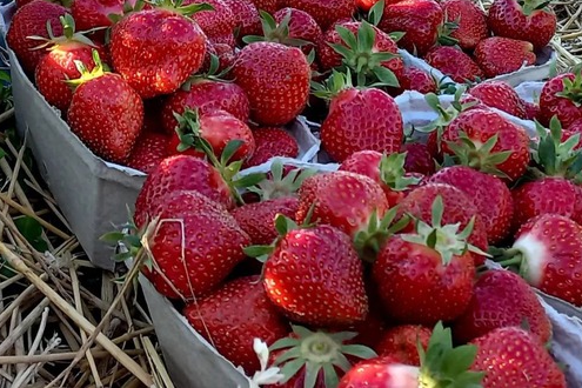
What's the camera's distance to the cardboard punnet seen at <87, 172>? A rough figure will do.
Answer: 55 centimetres
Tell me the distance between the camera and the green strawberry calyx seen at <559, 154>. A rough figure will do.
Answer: 55 centimetres
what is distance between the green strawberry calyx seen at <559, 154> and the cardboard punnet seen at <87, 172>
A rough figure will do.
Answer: 19 centimetres
